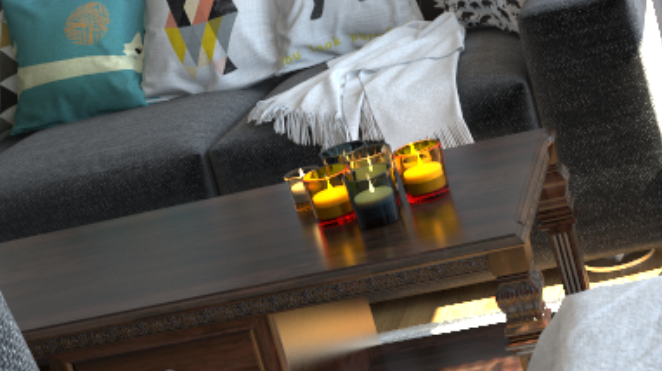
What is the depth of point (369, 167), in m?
2.452
